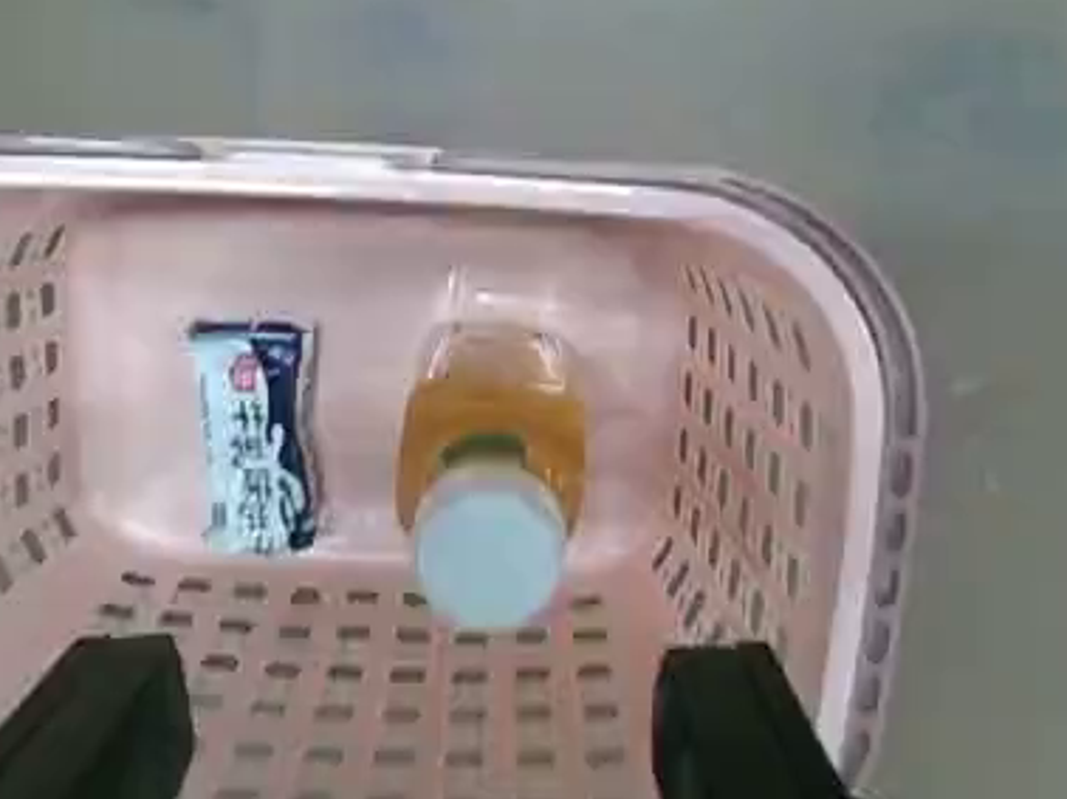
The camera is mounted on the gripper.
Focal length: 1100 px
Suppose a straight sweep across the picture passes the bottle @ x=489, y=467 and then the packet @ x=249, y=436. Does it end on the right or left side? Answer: left
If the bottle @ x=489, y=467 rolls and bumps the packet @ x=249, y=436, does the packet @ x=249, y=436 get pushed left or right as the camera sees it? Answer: left
